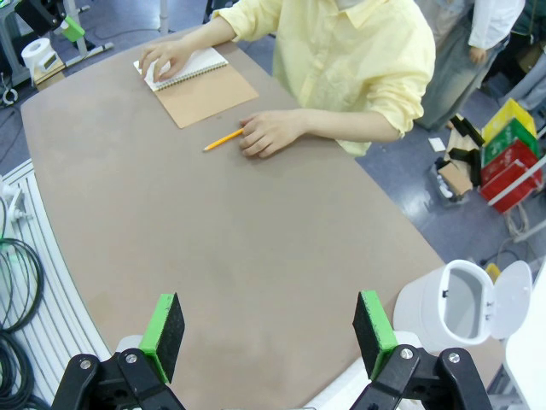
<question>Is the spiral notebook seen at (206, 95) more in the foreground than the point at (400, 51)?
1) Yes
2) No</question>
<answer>2</answer>
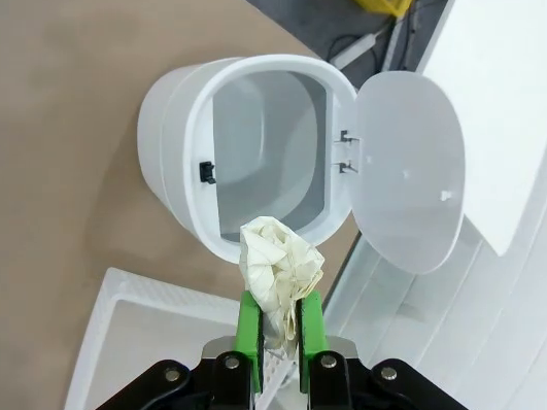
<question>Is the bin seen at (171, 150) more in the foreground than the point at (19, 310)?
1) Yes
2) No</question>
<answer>1</answer>
